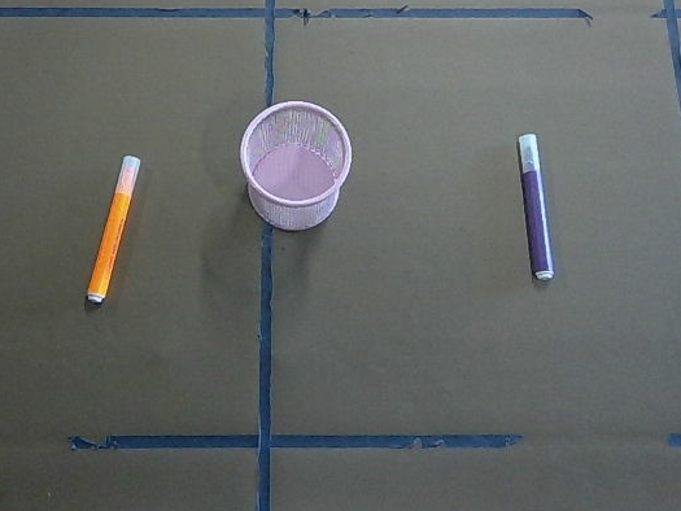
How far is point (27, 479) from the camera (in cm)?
74.2
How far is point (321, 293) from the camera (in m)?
0.802
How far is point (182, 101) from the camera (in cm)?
86.2
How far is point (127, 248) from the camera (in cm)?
81.6
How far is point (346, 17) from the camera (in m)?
0.902
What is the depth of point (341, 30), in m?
0.898
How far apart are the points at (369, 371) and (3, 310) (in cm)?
32.2
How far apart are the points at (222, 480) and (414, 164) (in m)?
0.324
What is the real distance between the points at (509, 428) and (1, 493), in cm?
42.2
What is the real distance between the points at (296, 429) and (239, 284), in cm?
13.2
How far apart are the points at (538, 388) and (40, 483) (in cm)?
42.2
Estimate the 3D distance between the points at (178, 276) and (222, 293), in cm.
4.3
